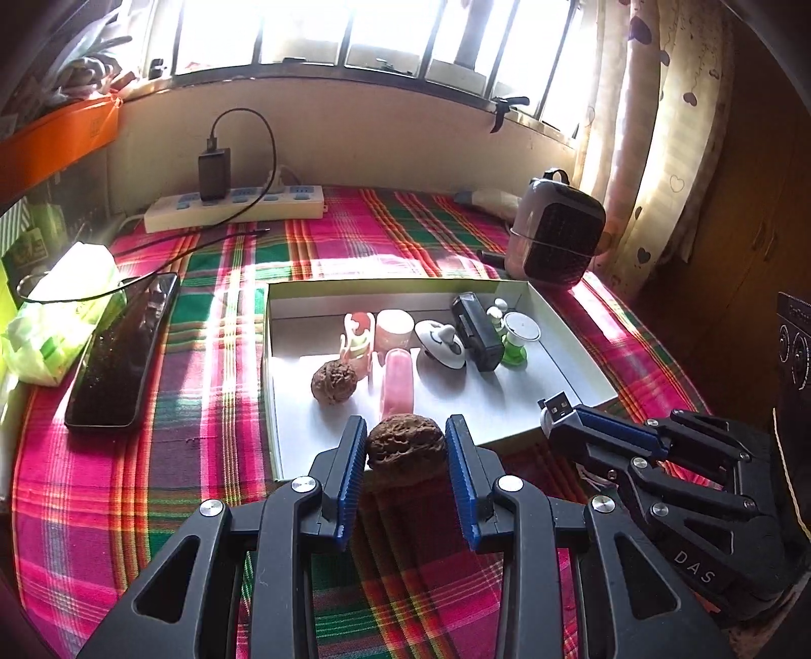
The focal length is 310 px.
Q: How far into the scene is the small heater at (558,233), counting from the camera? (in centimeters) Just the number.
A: 31.0
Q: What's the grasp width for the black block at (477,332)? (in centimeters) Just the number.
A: 2.7
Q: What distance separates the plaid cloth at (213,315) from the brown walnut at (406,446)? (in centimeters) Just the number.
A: 20.2
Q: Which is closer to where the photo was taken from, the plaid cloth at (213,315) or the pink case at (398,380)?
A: pink case
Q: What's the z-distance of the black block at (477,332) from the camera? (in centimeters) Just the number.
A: 23.5
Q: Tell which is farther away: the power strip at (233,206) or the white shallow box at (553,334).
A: power strip
